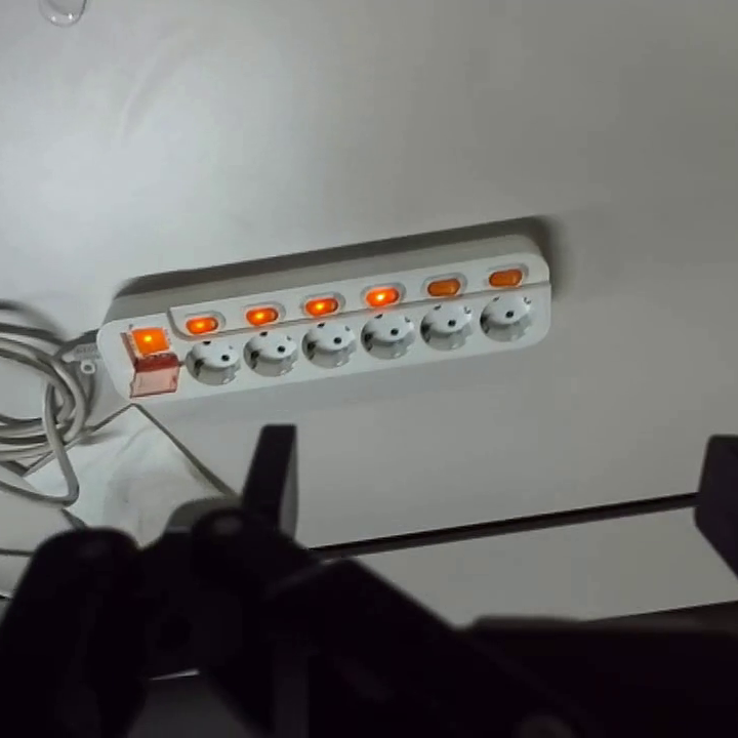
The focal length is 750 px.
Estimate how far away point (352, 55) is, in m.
0.454
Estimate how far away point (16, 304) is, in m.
0.545
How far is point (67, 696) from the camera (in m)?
0.081
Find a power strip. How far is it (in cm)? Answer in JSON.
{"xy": [263, 324], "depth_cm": 52.1}
